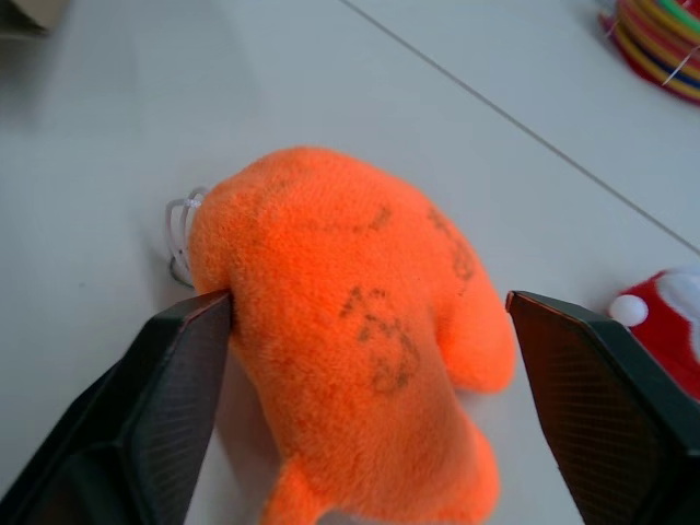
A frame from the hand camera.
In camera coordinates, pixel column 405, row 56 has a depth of twenty-nine centimetres.
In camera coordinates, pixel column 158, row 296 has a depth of fifteen centimetres.
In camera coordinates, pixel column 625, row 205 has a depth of twenty-nine centimetres.
